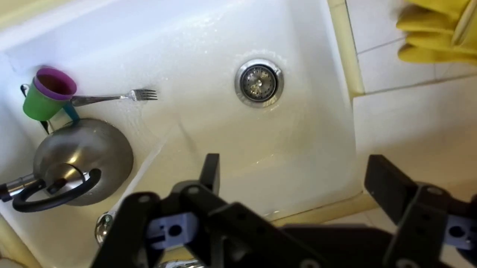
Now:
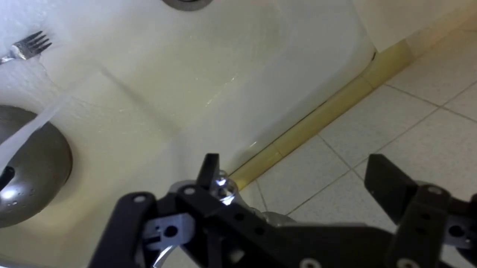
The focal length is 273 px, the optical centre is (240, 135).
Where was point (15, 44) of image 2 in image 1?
[134, 90]
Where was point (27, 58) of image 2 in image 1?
[137, 100]
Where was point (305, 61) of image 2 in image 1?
[318, 169]
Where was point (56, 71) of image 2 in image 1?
[150, 113]
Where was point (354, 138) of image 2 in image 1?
hidden
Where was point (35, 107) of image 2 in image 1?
[126, 130]
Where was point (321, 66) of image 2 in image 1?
[327, 180]
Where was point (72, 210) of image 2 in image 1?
[112, 207]
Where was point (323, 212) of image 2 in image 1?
out of view
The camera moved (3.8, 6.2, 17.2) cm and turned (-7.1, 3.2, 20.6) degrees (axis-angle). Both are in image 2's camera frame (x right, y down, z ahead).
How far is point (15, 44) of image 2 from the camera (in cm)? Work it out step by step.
In image 1: (134, 90)
Lens distortion: small
Without the rotation = (134, 90) rotated by (7.1, -3.2, -20.6) degrees = (98, 99)
Shift in x = 98 - 15 = 83 px
Pixels from centre = 98 - 240 = -142 px
Depth = (focal length * move right - pixels from centre * move ahead) / shift = (273 * 3.8 - (-142) * 17.2) / 83 = (1037.4 - (-2442.4)) / 83 = 3479.8 / 83 = 41.9 cm
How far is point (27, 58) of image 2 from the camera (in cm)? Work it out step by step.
In image 1: (137, 100)
Lens distortion: small
Without the rotation = (137, 100) rotated by (7.1, -3.2, -20.6) degrees = (106, 108)
Shift in x = 106 - 27 = 79 px
Pixels from centre = 106 - 240 = -134 px
Depth = (focal length * move right - pixels from centre * move ahead) / shift = (273 * 3.8 - (-134) * 17.2) / 79 = (1037.4 - (-2304.8)) / 79 = 3342.2 / 79 = 42.3 cm
